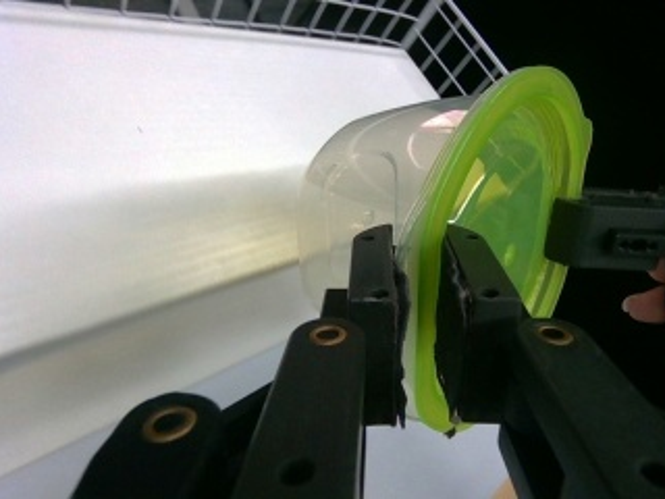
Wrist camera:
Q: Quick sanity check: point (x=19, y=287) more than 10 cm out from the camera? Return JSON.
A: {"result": true}
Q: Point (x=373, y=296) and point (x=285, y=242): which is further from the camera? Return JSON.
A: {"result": "point (x=285, y=242)"}
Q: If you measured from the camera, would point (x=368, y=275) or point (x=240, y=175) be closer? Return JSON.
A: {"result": "point (x=368, y=275)"}
